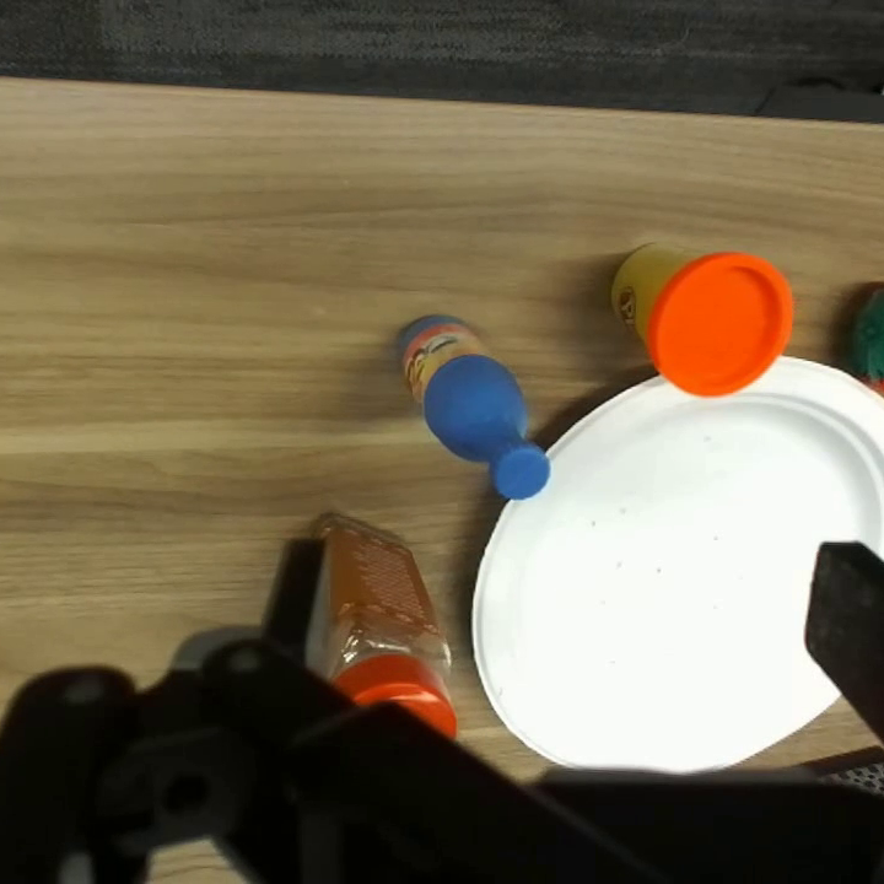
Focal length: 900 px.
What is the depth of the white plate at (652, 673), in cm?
41.5
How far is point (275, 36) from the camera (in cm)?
129.4
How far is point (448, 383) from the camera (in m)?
0.29
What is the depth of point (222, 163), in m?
0.31
